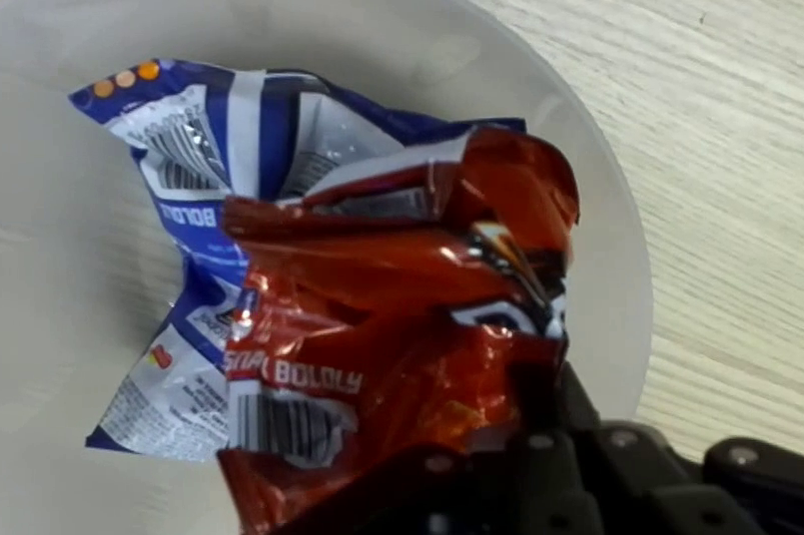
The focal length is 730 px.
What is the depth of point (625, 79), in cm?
25.2
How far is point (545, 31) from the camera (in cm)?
24.3
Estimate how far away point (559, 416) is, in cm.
13.7
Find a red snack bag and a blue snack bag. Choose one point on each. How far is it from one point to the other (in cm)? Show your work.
Red snack bag: pixel (403, 292), depth ≈ 15.0 cm
Blue snack bag: pixel (244, 133), depth ≈ 19.1 cm
Difference across the image ≈ 6.1 cm
Depth difference = 19.1 − 15.0 = 4.1 cm
Straight-line distance = √(difference across the image² + depth difference²) = √(6.1² + 4.1²) = 7.3 cm
